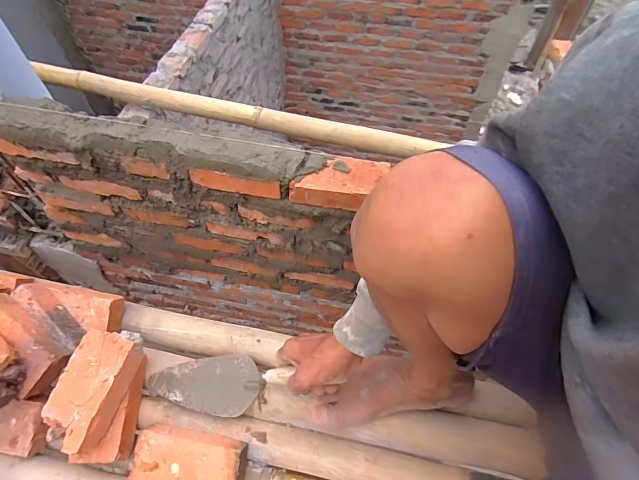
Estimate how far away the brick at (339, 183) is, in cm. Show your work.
Opposite edges: (289, 199), (389, 163)
Actual span ≈ 17.3 cm
Apparent span = √((389 − 289)² + (199 − 163)²) = 106 px
Focal length ≈ 390 px
Distance = focal length × actual span ÷ apparent span = 390 × 17.3 ÷ 106 = 63.7 cm
